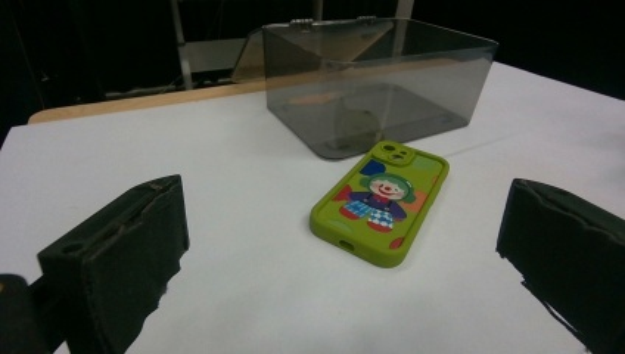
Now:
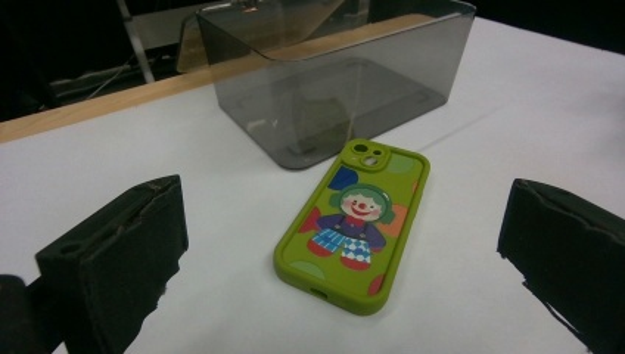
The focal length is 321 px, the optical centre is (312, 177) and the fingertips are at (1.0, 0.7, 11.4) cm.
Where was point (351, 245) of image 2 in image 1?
[377, 214]
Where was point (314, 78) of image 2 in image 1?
[353, 94]
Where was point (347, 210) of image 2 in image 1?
[374, 190]
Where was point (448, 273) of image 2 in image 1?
[459, 248]
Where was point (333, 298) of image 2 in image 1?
[359, 250]
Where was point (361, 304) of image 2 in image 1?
[383, 254]
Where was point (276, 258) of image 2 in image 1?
[312, 216]
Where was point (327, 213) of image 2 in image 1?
[358, 190]
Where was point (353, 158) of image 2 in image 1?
[381, 154]
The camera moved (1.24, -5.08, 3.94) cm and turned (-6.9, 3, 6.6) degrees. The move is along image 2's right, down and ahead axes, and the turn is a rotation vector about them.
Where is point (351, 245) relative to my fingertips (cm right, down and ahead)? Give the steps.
In image 1: (377, 214)
Lens distortion: small
With the camera's turn undone = (377, 214) rotated by (6.9, -3, -6.6) degrees = (361, 168)
Shift in y = 168 − 245 = -77 px
Pixels from centre = 168 − 177 = -9 px
Depth = (focal length × move down − pixels from centre × move ahead) ÷ shift = (321 × (-5.08) − (-9) × 3.94) ÷ (-77) = (-1630.68 − (-35.46)) ÷ (-77) = -1595.22 ÷ (-77) = 20.7 cm
Right of the camera = (x − centre x) × depth ÷ focal length = (351 − 312) × 20.7 ÷ 321 = 2.5 cm
Down from the camera = (y − centre y) × depth ÷ focal length = (245 − 177) × 20.7 ÷ 321 = 4.4 cm
From the fingertips = (right, down, depth) − fingertips = (2.5, 4.4, 20.7) − (1.0, 0.7, 11.4) = (1.5, 3.7, 9.3) cm
Would closing now pinch that exact spot? no
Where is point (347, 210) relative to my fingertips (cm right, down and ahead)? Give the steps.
In image 1: (374, 190)
Lens distortion: small
With the camera's turn undone = (374, 190) rotated by (6.9, -3, -6.6) degrees = (356, 145)
Shift in y = 145 − 210 = -65 px
Pixels from centre = 145 − 177 = -32 px
Depth = (focal length × move down − pixels from centre × move ahead) ÷ shift = (321 × (-5.08) − (-32) × 3.94) ÷ (-65) = (-1630.68 − (-126.08)) ÷ (-65) = -1504.6 ÷ (-65) = 23.1 cm
Right of the camera = (x − centre x) × depth ÷ focal length = (347 − 312) × 23.1 ÷ 321 = 2.5 cm
Down from the camera = (y − centre y) × depth ÷ focal length = (210 − 177) × 23.1 ÷ 321 = 2.4 cm
From the fingertips = (right, down, depth) − fingertips = (2.5, 2.4, 23.1) − (1.0, 0.7, 11.4) = (1.5, 1.7, 11.7) cm
Would closing now pinch that exact spot? no
